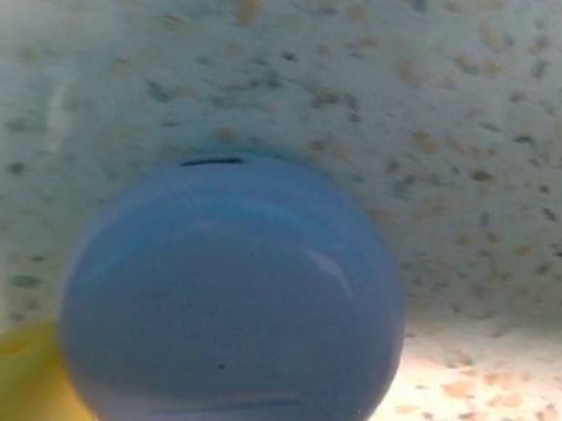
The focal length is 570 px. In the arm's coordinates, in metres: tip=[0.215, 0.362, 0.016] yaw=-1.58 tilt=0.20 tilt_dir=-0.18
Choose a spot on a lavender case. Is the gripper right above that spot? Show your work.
Lavender case: at (232, 310)
Going straight down, the gripper lands at: (370, 345)
Offset right in the image: about -0.018 m
Offset up in the image: about 0.017 m
Image right, in the arm's axes = (cos(yaw), sin(yaw)) = (cos(-1.58), sin(-1.58)) = (-0.009, -1.000)
Image up, in the arm's axes = (-sin(yaw), cos(yaw)) = (1.000, -0.009)
Move = offset right * image right + offset up * image up = -0.018 * (-0.009, -1.000) + 0.017 * (1.000, -0.009) = (0.017, 0.018) m
Target = tip + move = (0.215, 0.362) + (0.017, 0.018) = (0.232, 0.380) m
Length of the move = sqrt(0.017^2 + 0.018^2) = 0.025 m
Lined up (within 0.02 m)? 0.025 >= 0.02, so no
